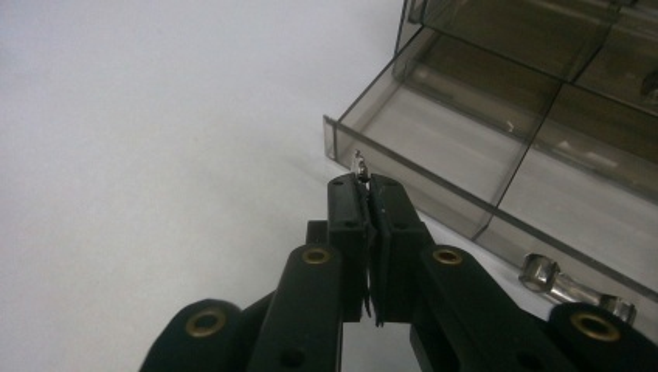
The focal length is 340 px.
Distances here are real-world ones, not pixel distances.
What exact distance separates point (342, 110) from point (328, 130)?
3.8 centimetres

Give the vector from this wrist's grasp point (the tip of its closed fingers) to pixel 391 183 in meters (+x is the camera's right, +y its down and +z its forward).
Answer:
(0.010, -0.007, -0.013)

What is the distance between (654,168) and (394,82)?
12.7cm

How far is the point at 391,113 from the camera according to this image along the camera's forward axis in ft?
0.60

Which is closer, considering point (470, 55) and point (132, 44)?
point (470, 55)

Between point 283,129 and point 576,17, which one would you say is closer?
point 576,17

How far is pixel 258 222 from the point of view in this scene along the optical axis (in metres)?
0.15

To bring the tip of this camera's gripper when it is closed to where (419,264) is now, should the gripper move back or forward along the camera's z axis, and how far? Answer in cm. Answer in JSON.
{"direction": "back", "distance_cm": 4.1}

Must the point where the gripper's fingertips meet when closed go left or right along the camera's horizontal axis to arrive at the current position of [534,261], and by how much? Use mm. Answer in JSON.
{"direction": "right", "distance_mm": 67}

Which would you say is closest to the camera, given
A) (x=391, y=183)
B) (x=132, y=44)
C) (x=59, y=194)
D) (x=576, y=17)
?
(x=391, y=183)

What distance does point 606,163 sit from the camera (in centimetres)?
15.8

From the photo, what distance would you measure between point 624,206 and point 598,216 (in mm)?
14

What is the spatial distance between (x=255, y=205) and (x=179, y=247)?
3.7 cm

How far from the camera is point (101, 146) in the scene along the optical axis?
175 millimetres

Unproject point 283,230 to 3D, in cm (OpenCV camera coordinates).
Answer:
(-2.0, 2.0, 15.0)

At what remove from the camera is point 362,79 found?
0.20 metres

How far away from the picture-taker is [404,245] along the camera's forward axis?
76 mm

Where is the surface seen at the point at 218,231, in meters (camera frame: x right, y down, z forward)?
(-0.049, 0.020, 0.149)

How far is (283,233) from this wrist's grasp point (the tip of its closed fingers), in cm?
4.9

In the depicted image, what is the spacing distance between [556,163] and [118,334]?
0.21 meters

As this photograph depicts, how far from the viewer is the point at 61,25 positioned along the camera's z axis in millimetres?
231

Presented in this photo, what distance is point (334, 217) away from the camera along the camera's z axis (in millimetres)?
83

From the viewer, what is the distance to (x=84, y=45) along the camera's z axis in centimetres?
21.9

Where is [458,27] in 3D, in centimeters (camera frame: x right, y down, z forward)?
(6.0, -7.3, 15.4)

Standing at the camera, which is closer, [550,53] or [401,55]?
[550,53]

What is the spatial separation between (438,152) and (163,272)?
0.454 ft

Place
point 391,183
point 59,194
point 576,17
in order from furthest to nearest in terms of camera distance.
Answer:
1. point 59,194
2. point 576,17
3. point 391,183
